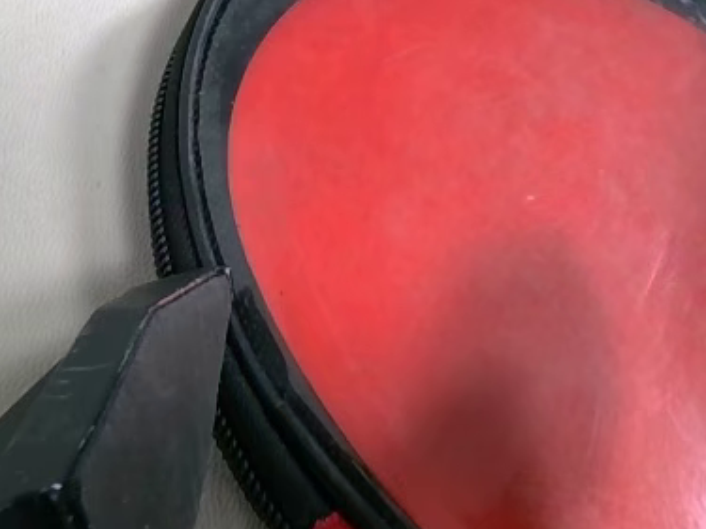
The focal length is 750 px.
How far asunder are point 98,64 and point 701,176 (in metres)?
0.13

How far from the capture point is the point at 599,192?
15.5cm

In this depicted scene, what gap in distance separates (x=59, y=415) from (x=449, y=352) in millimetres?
70

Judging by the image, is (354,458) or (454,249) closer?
(354,458)

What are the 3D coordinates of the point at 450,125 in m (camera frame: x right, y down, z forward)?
(0.020, -0.028, 0.148)

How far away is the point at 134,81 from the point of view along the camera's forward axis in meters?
0.14

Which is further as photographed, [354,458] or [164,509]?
[354,458]

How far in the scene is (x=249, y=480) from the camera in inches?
4.06

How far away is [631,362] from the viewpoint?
13.5cm

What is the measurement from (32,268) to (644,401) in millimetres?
106

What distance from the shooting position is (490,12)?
0.553ft

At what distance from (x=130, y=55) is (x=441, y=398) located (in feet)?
0.29

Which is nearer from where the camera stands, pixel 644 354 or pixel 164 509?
pixel 164 509

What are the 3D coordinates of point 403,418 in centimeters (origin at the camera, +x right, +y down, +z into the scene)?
(0.8, 2.3, 11.4)

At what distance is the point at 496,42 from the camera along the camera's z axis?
0.539ft

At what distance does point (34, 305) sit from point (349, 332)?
1.88 inches

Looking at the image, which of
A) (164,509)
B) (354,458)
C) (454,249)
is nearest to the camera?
(164,509)

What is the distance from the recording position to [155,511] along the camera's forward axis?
76 mm

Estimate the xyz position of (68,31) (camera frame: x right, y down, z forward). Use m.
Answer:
(-0.054, -0.045, 0.142)

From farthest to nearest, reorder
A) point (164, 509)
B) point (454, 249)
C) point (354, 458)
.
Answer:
1. point (454, 249)
2. point (354, 458)
3. point (164, 509)

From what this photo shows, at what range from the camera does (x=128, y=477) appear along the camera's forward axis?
0.233ft

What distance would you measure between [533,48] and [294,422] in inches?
4.40

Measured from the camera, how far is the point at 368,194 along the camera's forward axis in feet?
0.43
